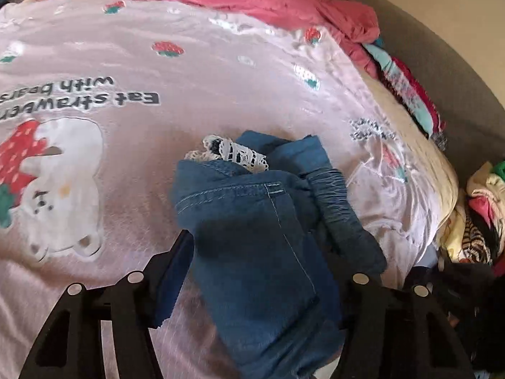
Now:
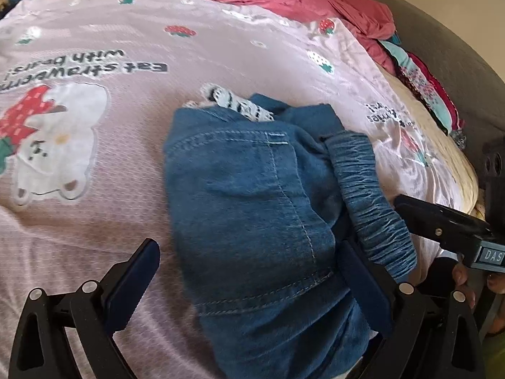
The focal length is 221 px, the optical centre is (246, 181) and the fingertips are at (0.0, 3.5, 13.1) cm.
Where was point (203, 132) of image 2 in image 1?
[211, 189]
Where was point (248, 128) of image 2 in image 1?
[250, 182]
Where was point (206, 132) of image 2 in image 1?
[213, 189]
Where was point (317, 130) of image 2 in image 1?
[305, 168]
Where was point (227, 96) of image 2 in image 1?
[228, 147]
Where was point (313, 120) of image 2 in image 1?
[301, 158]
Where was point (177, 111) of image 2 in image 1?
[181, 163]
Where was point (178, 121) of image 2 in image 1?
[182, 173]
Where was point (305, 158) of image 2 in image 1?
[297, 200]
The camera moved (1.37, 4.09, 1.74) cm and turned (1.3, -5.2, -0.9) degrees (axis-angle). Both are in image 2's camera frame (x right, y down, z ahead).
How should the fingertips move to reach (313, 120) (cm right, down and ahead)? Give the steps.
Match in image 1: (301, 158)
Lens distortion: small
With the camera's turn undone = (301, 158) rotated by (-1.3, 5.2, 0.9) degrees = (323, 164)
Shift in y = 164 - 120 = 44 px
Pixels from centre = 164 - 181 = -17 px
Depth = (focal length * move down - pixels from centre * move ahead) / shift = (221 * 4.09 - (-17) * 1.74) / 44 = (903.89 - (-29.58)) / 44 = 933.47 / 44 = 21.2 cm
Right of the camera: about 6.8 cm
Down from the camera: about -6.2 cm
From the fingertips = (right, down, depth) - fingertips = (6.8, -6.2, 21.2) - (0.0, 3.5, 13.1) = (6.8, -9.7, 8.1) cm
Between the fingers? no
